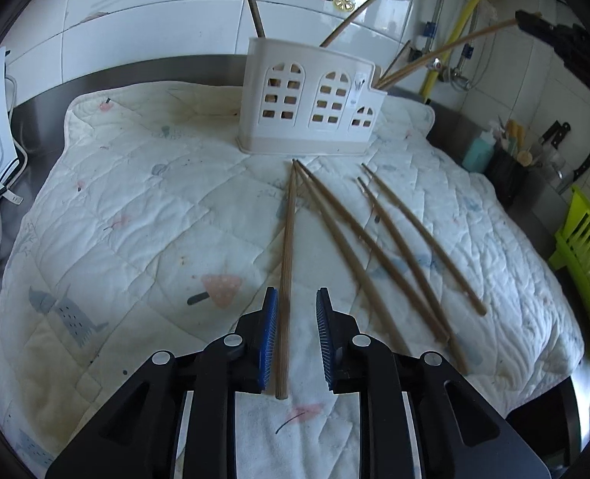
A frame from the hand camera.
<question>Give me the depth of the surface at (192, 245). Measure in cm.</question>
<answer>16.3 centimetres from the camera.</answer>
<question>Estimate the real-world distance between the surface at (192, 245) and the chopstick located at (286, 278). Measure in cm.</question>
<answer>They're about 7.3 centimetres apart.</answer>
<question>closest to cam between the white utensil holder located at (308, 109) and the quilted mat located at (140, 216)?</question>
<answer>The quilted mat, by the look of it.</answer>
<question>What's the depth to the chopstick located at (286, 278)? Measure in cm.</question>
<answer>Somewhere near 16.0 centimetres.</answer>
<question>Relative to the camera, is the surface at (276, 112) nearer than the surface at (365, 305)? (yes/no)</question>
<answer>No</answer>
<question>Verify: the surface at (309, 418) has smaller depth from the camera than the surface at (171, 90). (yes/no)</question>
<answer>Yes</answer>
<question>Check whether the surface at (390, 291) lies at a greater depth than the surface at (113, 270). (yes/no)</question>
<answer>Yes</answer>
